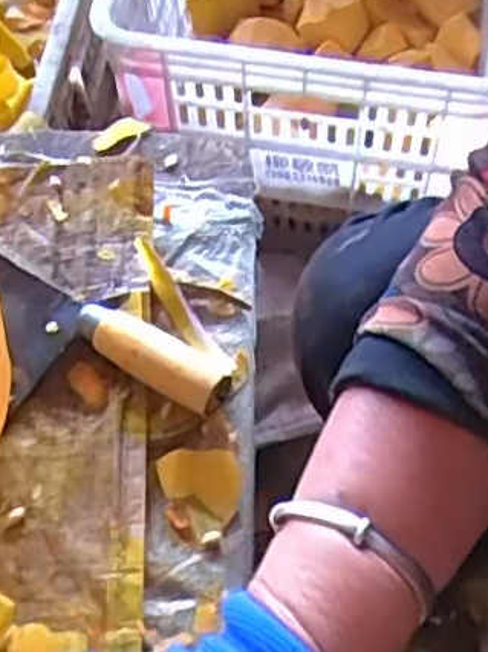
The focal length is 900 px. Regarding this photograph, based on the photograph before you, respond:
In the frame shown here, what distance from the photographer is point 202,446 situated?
1.758 feet

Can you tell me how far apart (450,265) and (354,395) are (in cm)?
6.1

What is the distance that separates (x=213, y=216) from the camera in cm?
60.8

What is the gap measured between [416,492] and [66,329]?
30.4 centimetres

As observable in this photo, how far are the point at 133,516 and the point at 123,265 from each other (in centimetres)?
16.1

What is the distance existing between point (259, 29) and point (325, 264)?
0.56 meters

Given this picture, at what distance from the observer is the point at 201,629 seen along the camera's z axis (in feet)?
1.59

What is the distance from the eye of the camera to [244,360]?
55.9cm

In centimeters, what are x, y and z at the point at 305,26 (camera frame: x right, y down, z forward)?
(6.5, -32.1, 94.3)

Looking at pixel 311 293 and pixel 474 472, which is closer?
pixel 474 472

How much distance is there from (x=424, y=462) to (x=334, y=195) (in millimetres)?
568

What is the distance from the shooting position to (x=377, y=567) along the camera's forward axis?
11.96 inches

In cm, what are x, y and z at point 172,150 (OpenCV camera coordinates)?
(-5.2, -12.6, 64.3)

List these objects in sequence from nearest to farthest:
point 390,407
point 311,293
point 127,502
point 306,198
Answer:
point 390,407 < point 311,293 < point 127,502 < point 306,198

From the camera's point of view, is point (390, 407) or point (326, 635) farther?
point (390, 407)

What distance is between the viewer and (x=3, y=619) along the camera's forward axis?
493 millimetres

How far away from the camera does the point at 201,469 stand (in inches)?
20.74

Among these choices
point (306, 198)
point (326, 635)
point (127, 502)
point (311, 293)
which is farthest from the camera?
point (306, 198)

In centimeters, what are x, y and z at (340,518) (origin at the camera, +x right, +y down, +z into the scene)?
(3.3, 6.5, 30.9)

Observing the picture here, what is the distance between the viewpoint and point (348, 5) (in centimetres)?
93.9

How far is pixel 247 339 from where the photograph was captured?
0.57 meters

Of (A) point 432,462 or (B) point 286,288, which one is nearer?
(A) point 432,462

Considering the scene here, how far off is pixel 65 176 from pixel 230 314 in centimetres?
15.0
